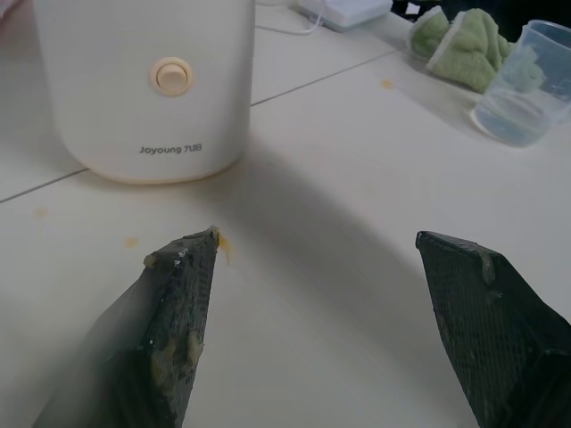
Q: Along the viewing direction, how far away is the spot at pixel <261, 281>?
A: 20.1 cm
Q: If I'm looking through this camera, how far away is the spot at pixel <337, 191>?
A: 27.5 cm
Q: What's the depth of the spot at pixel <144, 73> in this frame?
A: 18.0 cm
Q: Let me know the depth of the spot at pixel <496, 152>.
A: 38.9 cm
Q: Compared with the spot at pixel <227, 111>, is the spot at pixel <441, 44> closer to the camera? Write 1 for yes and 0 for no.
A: 0
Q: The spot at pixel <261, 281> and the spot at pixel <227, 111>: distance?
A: 11.1 cm
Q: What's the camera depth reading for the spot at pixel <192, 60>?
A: 18.6 cm
